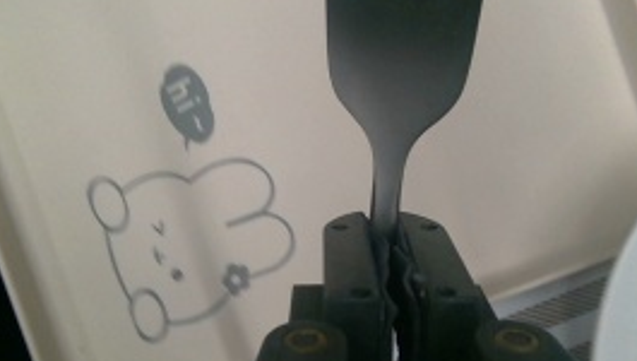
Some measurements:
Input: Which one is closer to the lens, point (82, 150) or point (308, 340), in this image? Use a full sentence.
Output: Comparing point (82, 150) and point (308, 340), the smaller distance from the camera belongs to point (308, 340).
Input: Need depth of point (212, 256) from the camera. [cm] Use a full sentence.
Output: Point (212, 256) appears at a camera distance of 21.0 centimetres.
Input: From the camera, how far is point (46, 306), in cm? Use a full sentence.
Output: Looking through the camera, point (46, 306) is about 20.8 centimetres away.
